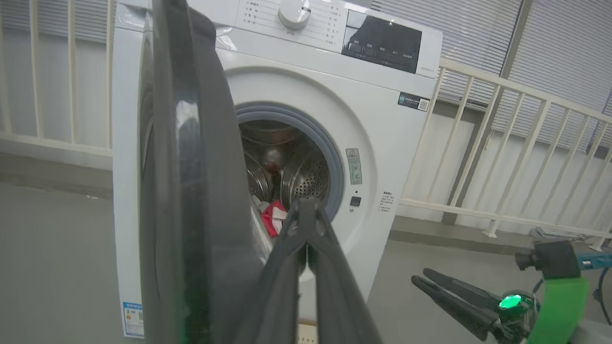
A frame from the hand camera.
(1) What's the length of the vector from the surface at (535, 47) to the surface at (67, 269) (mm)? Leave out the unit.
Solution: 2502
(2) Which of the two, the surface at (410, 250) or the surface at (358, 135), is further from the camera?
Solution: surface at (410, 250)
(3) The surface at (535, 47): less than 810 millimetres from camera? Answer yes or no.
Solution: No
(4) Taking 400 millimetres as the threshold, is the surface at (67, 269) beyond it from the camera? Answer yes or no.
Solution: Yes
